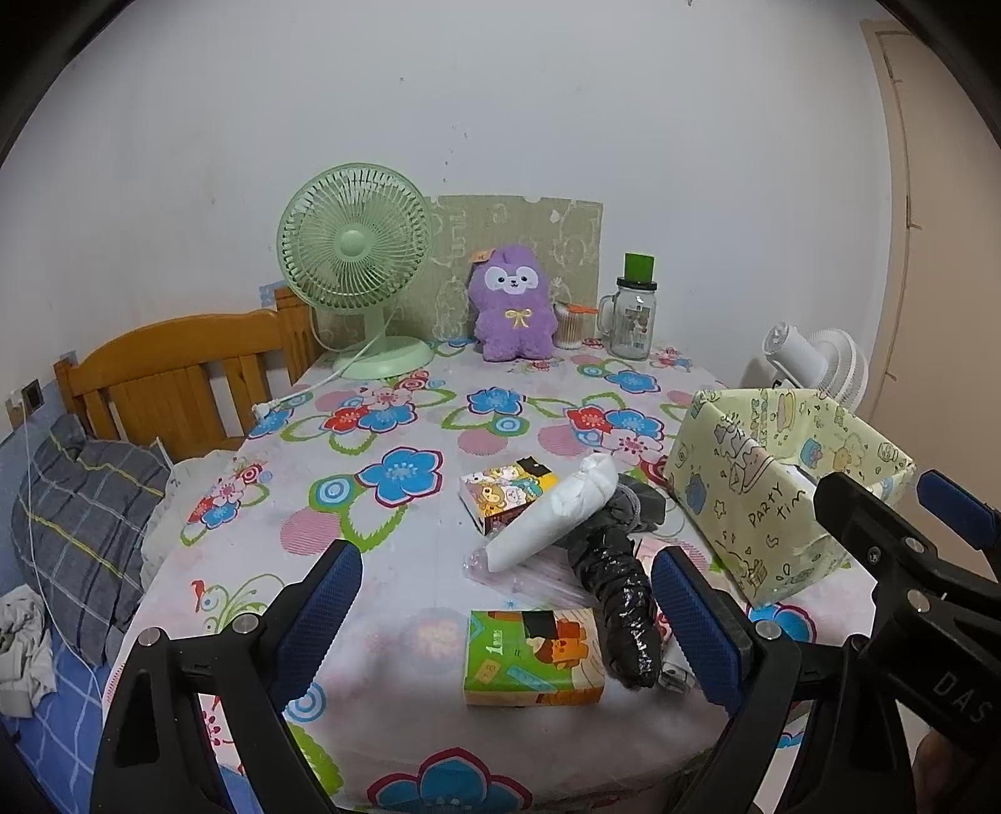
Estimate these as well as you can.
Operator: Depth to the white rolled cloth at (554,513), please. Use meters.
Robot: 0.202 meters
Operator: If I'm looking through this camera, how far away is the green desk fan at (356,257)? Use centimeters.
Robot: 43.1 centimeters
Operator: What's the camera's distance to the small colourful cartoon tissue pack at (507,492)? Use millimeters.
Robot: 295 millimeters
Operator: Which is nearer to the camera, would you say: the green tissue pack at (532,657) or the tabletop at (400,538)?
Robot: the green tissue pack
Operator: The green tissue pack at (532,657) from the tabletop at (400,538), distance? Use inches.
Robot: 5.8 inches
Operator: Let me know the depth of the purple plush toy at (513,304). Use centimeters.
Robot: 59.9 centimeters
